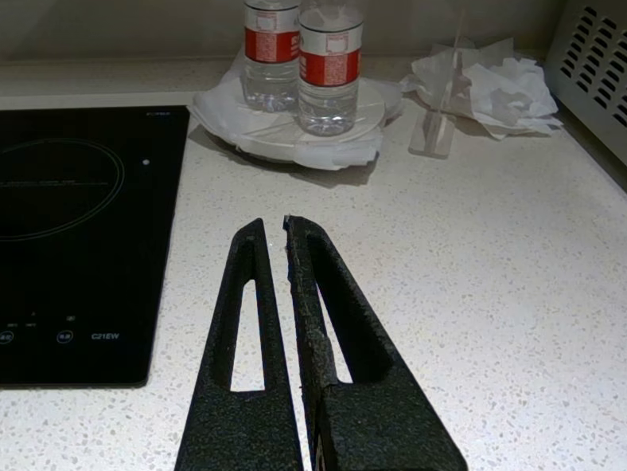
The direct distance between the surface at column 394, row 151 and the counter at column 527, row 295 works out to 234 millimetres.
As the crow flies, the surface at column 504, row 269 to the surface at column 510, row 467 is 187 millimetres.
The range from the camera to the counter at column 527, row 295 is 454 millimetres.
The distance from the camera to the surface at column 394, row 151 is 614 millimetres.
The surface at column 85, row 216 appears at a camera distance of 483 millimetres.
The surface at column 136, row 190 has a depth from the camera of 521 millimetres.
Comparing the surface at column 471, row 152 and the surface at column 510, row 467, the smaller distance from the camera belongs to the surface at column 510, row 467.
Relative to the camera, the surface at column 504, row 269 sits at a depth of 477 millimetres.
